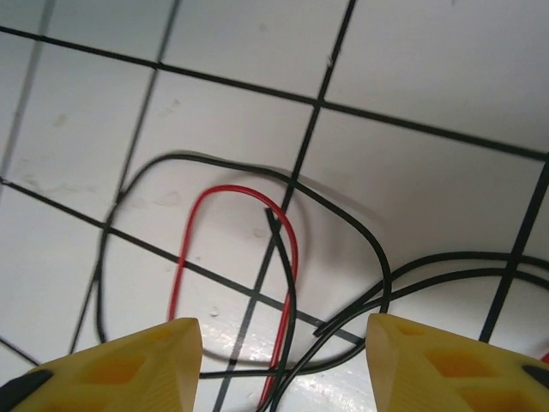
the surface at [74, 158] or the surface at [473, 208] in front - The surface at [473, 208].
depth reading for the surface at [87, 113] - 210mm.
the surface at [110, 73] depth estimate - 206mm.
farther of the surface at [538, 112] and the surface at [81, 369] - The surface at [538, 112].
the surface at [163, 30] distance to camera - 195mm.
